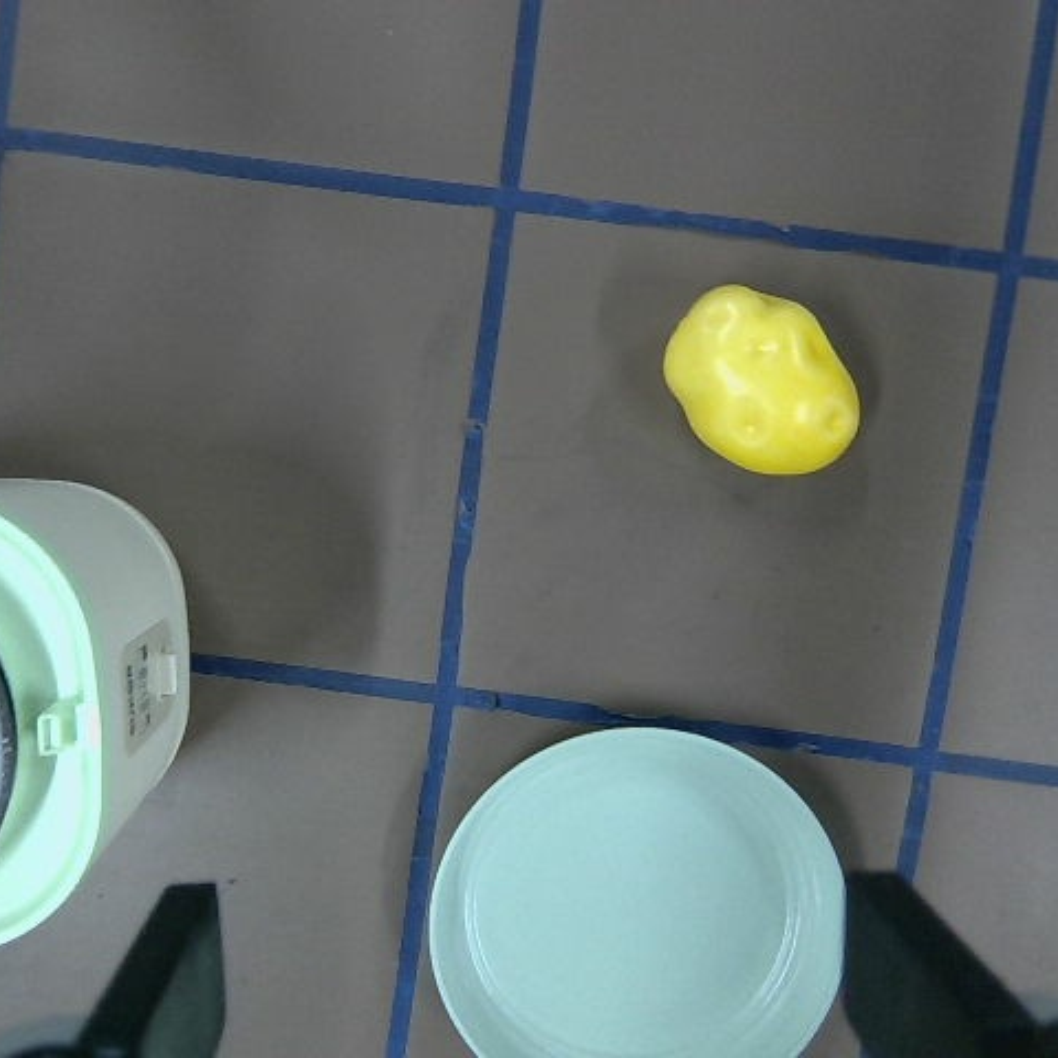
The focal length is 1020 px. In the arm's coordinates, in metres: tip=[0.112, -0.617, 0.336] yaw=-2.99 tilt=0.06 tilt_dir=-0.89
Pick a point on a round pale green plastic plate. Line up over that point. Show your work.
Round pale green plastic plate: at (638, 893)
Where the gripper would land: (498, 618)
Error right in the image: about 0.067 m
Error up in the image: about -0.139 m
Image right, in the arm's axes = (cos(yaw), sin(yaw)) = (cos(-2.99), sin(-2.99)) = (-0.989, -0.151)
Image up, in the arm's axes = (-sin(yaw), cos(yaw)) = (0.151, -0.989)
Move = error right * image right + error up * image up = 0.067 * (-0.989, -0.151) + (-0.139) * (0.151, -0.989) = (-0.087, 0.127) m
Target = tip + move = (0.112, -0.617) + (-0.087, 0.127) = (0.025, -0.490) m
Distance to move = sqrt((-0.087)^2 + 0.127^2) = 0.154 m
Already lined up (within 0.02 m)? 0.154 >= 0.02, so no
